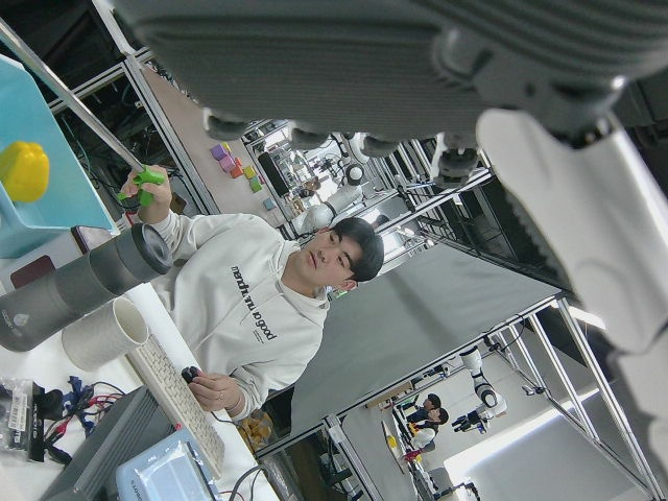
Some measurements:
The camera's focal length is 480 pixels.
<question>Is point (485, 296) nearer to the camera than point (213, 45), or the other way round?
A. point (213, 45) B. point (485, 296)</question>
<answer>A</answer>
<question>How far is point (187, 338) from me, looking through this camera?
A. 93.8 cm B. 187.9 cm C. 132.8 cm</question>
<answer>C</answer>
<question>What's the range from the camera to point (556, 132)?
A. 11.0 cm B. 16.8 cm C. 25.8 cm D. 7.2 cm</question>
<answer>D</answer>
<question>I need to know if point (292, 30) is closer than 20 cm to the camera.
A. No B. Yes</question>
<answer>B</answer>
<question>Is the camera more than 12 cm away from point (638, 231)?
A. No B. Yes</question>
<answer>A</answer>
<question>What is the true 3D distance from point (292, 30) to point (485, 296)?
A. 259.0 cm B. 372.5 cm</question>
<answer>A</answer>
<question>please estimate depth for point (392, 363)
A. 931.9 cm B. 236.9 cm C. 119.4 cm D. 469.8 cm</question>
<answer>B</answer>
